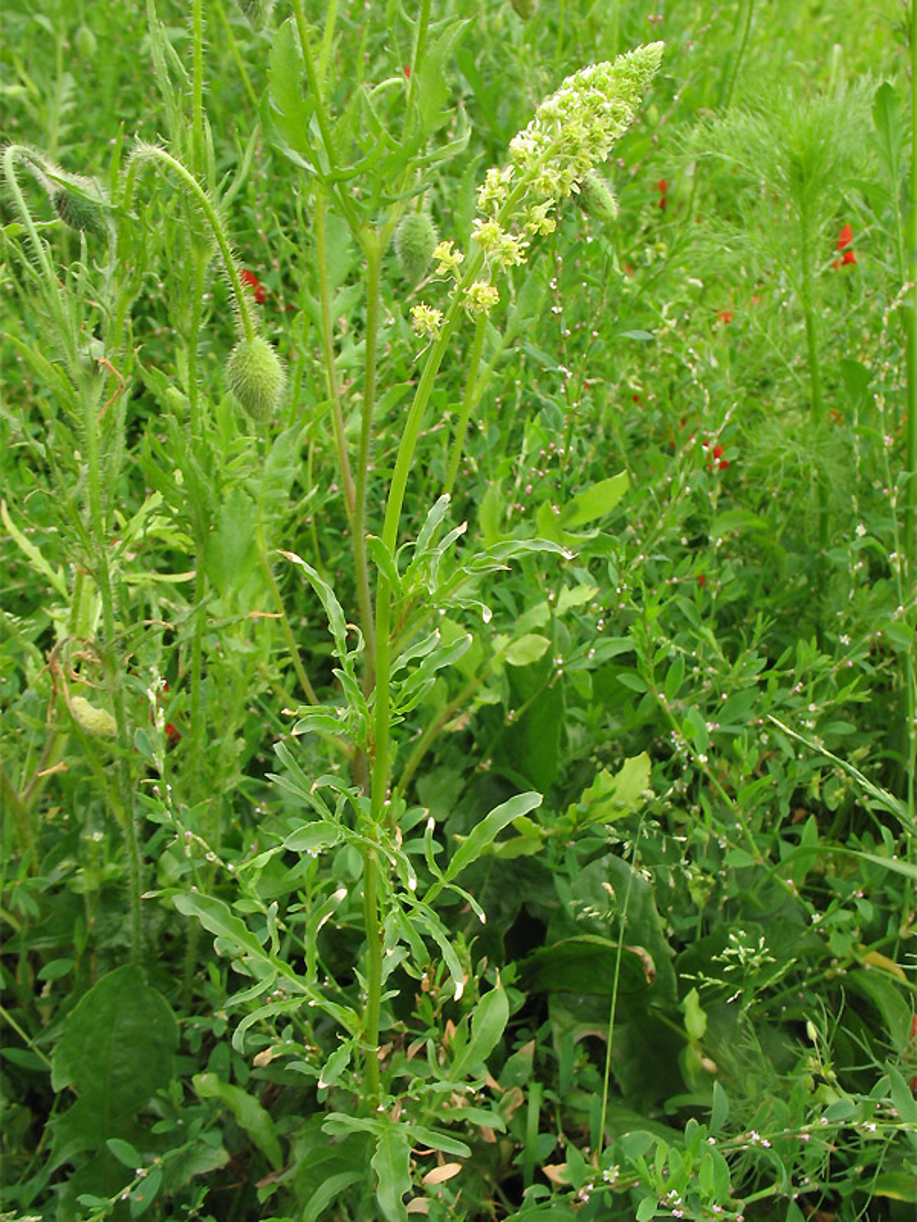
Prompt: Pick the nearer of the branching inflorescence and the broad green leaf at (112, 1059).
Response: The branching inflorescence

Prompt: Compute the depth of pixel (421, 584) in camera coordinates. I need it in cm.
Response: 53.1 cm

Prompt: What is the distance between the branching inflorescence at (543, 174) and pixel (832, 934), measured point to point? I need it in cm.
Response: 30.6 cm

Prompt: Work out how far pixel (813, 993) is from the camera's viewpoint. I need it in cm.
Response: 65.8 cm

